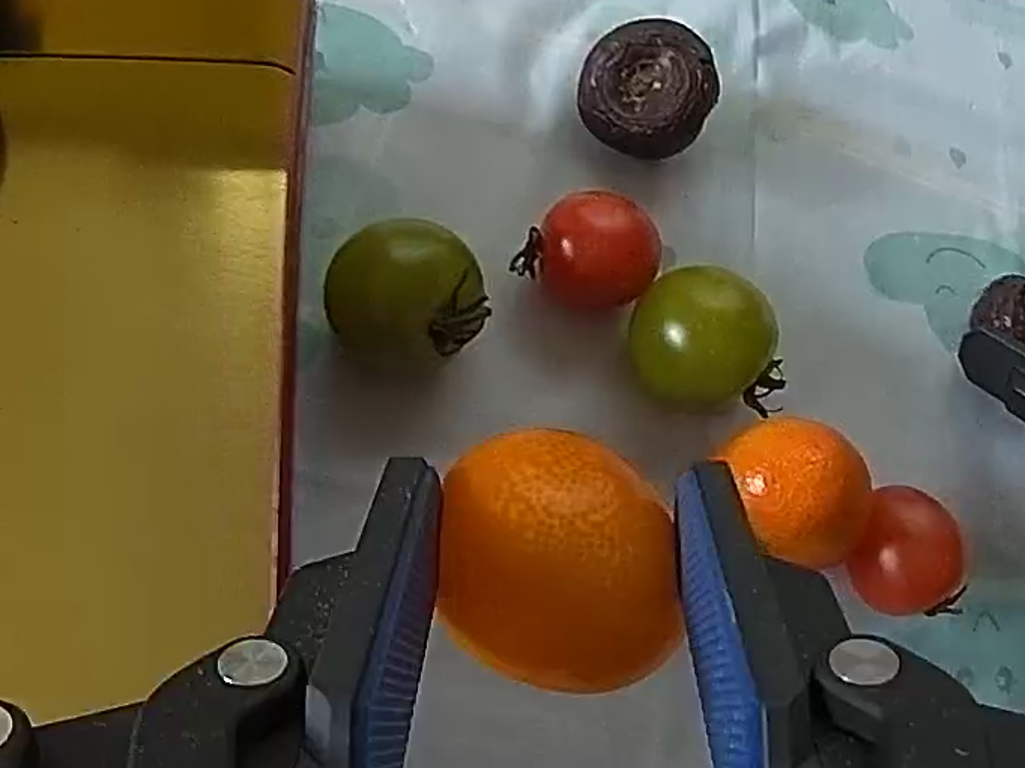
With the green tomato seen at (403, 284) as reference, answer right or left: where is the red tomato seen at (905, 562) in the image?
right
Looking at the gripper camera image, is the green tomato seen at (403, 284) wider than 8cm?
nope
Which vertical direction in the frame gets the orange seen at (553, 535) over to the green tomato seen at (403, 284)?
up
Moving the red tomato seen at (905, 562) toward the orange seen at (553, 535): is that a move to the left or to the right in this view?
left
